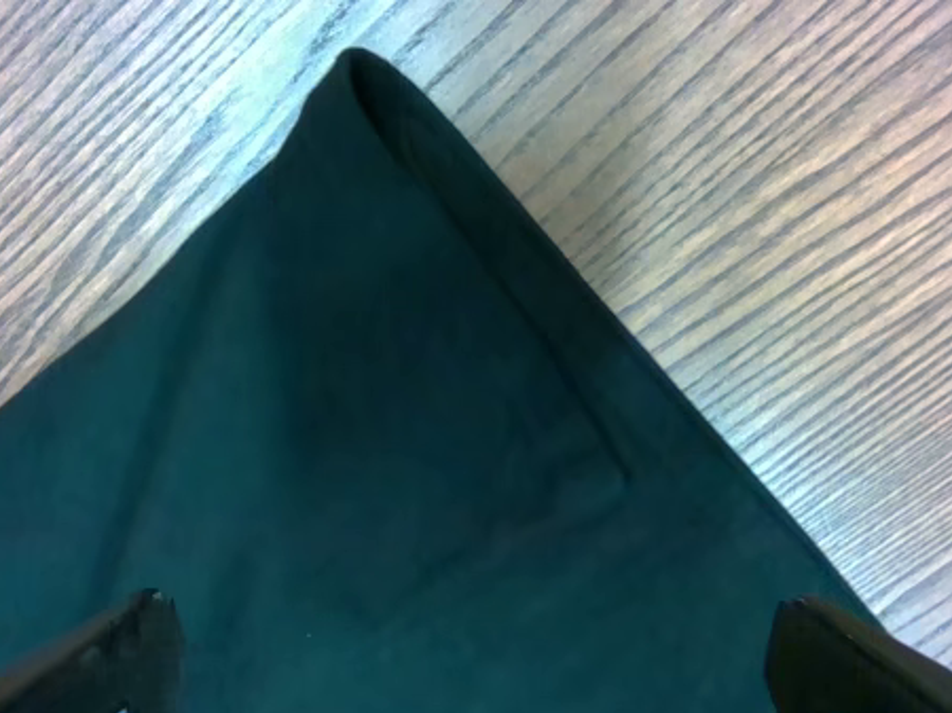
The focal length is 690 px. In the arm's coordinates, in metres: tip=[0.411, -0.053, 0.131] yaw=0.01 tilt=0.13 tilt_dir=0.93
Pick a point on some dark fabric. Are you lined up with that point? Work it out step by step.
Dark fabric: pixel (364, 443)
Where the gripper would land: (444, 350)
Error right in the image ≈ -0.026 m
Error up in the image ≈ -0.032 m
Image right, in the arm's axes = (cos(yaw), sin(yaw)) = (cos(0.01), sin(0.01)) = (1.000, 0.010)
Image up, in the arm's axes = (-sin(yaw), cos(yaw)) = (-0.010, 1.000)
Move = error right × image right + error up × image up = -0.026 × (1.000, 0.010) + (-0.032) × (-0.010, 1.000) = (-0.026, -0.032) m
New position = tip + move = (0.411, -0.053) + (-0.026, -0.032) = (0.385, -0.085) m
Length of the move = √((-0.026)² + (-0.032)²) = 0.041 m
Lined up (within 0.02 m)? 0.041 ≥ 0.02, so no
